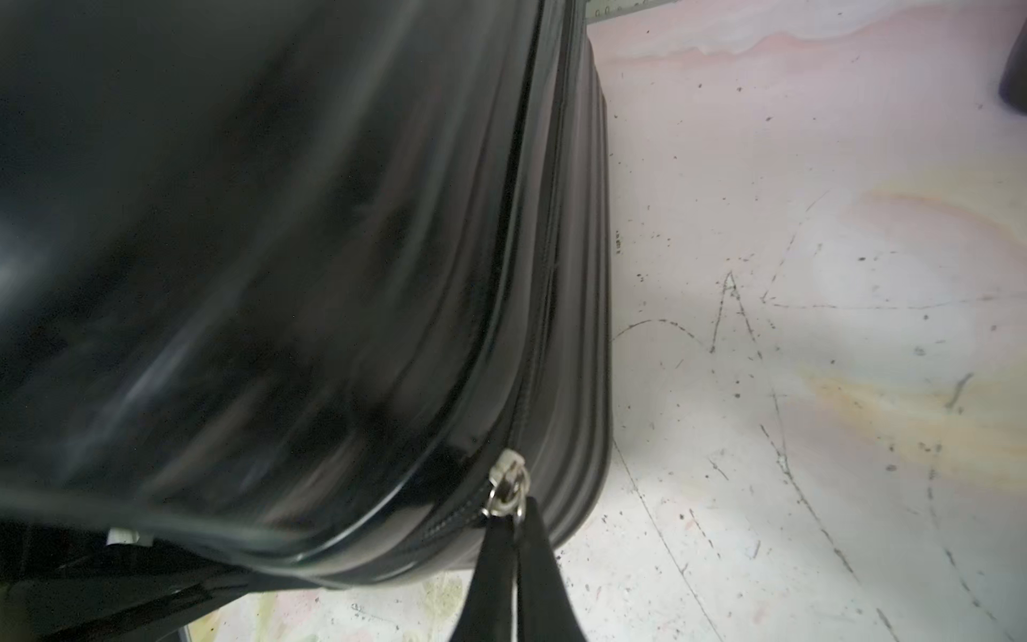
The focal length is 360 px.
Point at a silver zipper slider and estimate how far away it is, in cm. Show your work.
Pixel: (508, 473)
Edge pixels: (490, 482), (529, 489)
Span in pixels = √((529 − 490)² + (489 − 482)²) = 40 px
Physical span ≈ 1.0 cm
Distance = focal length × physical span ÷ span in pixels = 360 × 1.0 ÷ 40 = 9.0 cm
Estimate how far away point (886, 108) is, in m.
0.21
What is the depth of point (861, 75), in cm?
22.6
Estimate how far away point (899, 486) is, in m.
0.15
